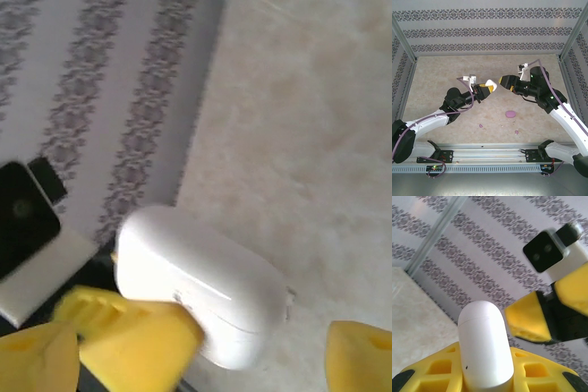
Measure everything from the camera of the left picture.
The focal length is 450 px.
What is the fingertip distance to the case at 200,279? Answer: I estimate 3.6 centimetres.
